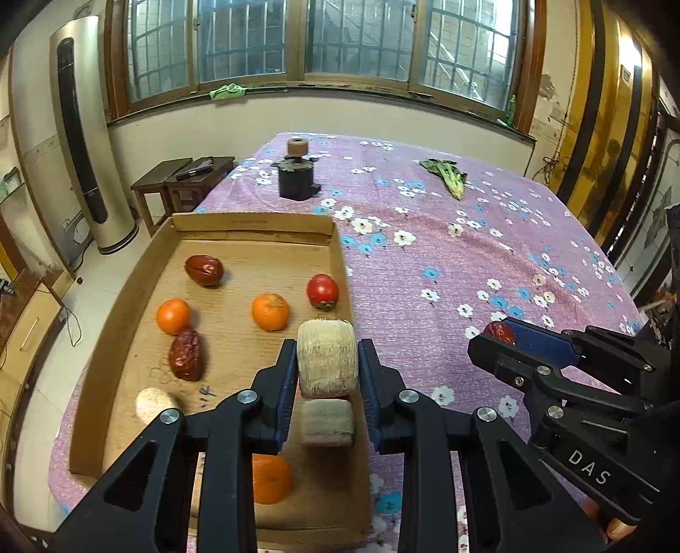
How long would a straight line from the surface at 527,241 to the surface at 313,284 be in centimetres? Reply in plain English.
Straight-line distance, the surface at 527,241 to the surface at 313,284: 40 cm.
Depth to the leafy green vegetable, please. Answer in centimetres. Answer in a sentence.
Seen from the camera, the leafy green vegetable lies at a depth of 48 cm.
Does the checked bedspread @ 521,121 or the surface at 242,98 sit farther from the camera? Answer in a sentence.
I can't answer that: there isn't a checked bedspread in the photo.
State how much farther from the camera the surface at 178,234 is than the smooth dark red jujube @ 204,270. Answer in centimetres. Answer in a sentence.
In this image, the surface at 178,234 is behind the smooth dark red jujube @ 204,270 by roughly 6 cm.
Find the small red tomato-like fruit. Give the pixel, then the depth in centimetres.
322,290, 23 cm
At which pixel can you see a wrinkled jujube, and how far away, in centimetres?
185,355, 17 cm
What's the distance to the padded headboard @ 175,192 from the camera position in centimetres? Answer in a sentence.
I can't answer that: there isn't a padded headboard in the photo.
